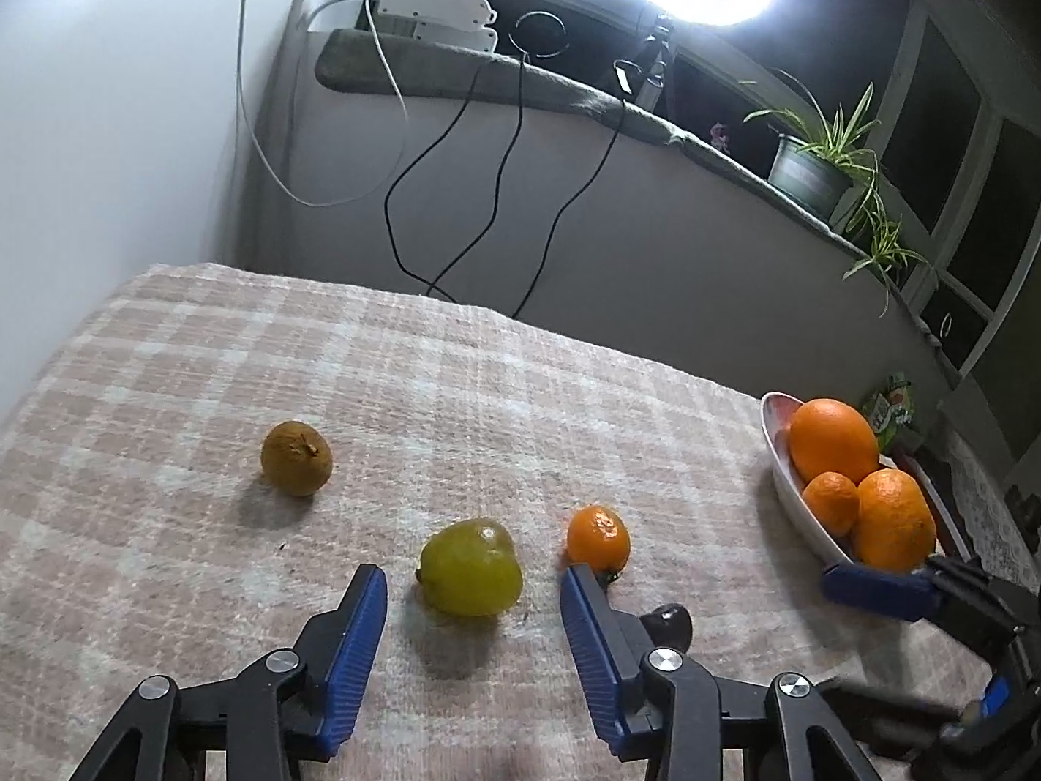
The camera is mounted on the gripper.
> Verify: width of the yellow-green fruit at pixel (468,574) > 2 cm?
yes
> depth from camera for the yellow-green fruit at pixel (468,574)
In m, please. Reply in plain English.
In this image, the depth of the yellow-green fruit at pixel (468,574) is roughly 0.133 m.
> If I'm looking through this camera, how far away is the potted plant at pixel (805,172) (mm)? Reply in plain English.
The potted plant at pixel (805,172) appears at a camera distance of 458 mm.
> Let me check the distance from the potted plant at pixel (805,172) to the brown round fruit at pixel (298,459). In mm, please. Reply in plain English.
The straight-line distance between the potted plant at pixel (805,172) and the brown round fruit at pixel (298,459) is 806 mm.
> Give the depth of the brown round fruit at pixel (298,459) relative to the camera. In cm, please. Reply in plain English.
From the lens, the brown round fruit at pixel (298,459) is about 14.5 cm away.
